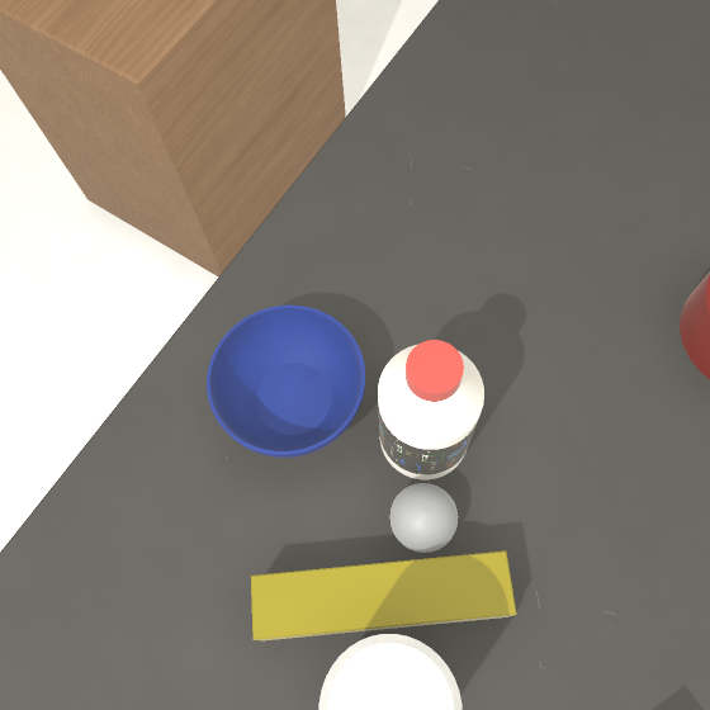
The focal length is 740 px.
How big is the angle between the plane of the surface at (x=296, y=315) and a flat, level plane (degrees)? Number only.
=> 80
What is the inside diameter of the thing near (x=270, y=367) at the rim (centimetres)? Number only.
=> 9.9
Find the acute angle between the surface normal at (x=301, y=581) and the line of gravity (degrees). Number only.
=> 0
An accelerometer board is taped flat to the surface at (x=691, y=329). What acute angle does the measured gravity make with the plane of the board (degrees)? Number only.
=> 0
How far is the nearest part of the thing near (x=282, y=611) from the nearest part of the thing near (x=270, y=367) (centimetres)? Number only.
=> 7.0
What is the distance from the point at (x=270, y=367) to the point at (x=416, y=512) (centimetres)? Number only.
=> 15.2
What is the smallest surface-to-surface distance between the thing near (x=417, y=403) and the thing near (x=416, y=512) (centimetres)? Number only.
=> 0.7
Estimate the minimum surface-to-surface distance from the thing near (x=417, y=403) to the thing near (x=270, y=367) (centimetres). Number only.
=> 1.2
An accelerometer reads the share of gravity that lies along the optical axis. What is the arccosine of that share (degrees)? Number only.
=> 22
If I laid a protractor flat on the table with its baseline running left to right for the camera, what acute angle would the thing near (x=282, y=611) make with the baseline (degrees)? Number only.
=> 5
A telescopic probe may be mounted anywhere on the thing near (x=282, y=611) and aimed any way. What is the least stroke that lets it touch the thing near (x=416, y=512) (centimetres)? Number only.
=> 0.6
